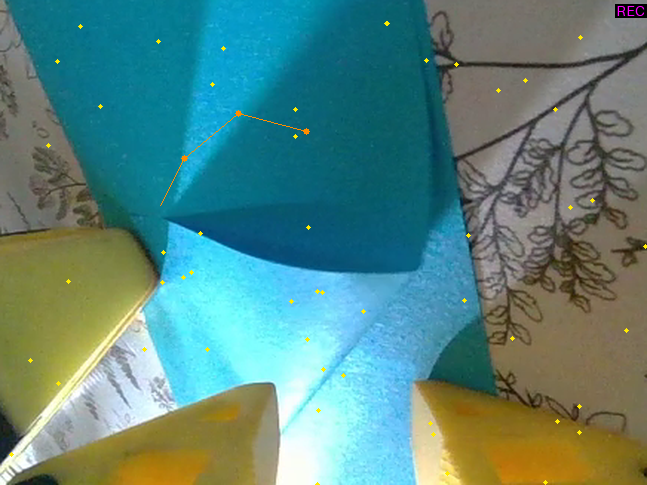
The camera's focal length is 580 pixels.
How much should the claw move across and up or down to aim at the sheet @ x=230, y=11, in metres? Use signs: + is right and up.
(-0.017, 0.060)
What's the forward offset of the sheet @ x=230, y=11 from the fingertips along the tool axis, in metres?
0.017
